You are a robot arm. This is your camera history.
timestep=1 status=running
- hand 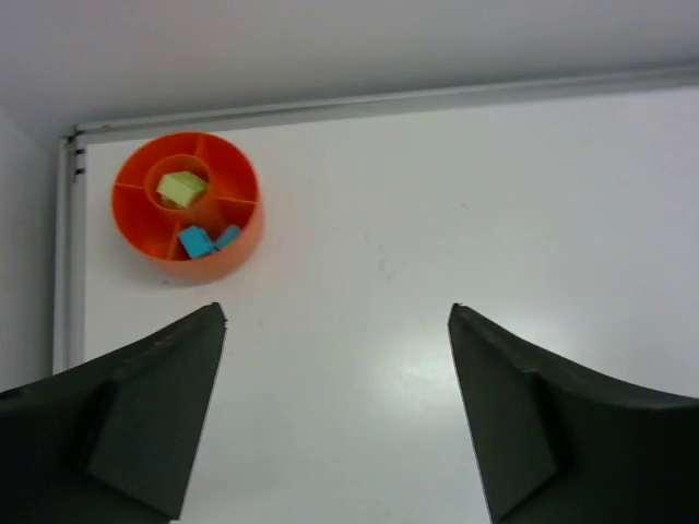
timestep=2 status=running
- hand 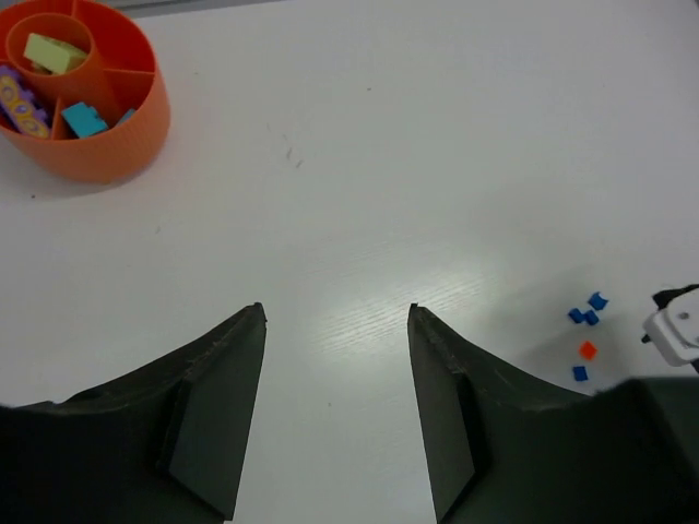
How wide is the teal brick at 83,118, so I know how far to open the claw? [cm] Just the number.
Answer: 2.5
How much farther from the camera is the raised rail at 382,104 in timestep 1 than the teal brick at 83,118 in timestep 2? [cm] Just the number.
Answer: 25.1
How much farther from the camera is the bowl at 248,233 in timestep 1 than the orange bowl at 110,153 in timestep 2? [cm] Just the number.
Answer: 6.8
